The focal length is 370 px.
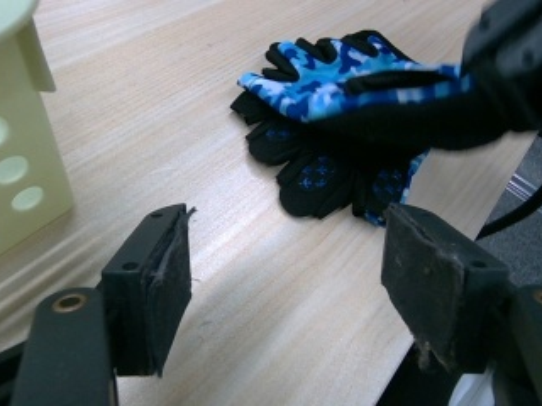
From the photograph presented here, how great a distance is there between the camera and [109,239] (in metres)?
0.129

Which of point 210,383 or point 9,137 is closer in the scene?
point 9,137

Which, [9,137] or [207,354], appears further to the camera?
[207,354]

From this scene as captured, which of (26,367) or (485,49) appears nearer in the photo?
(26,367)

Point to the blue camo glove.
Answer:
[341, 71]

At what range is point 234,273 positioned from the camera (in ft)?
0.437

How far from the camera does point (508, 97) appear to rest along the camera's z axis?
0.106 meters

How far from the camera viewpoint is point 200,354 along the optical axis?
0.116 m

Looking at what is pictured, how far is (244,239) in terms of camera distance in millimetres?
141

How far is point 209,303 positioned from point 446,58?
220 millimetres

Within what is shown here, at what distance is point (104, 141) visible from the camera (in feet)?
0.493

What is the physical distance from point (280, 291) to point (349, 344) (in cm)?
3.0

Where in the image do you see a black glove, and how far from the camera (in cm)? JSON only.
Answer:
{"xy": [324, 173], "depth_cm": 15.9}

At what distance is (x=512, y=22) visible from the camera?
0.107 metres

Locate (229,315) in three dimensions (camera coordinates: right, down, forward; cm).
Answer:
(-1.4, 3.8, 12.5)

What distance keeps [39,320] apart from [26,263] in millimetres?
73

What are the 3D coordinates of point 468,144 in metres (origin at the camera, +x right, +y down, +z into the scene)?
(0.066, -0.020, 0.125)

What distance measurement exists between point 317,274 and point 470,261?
0.076 metres

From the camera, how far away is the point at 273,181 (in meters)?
0.159
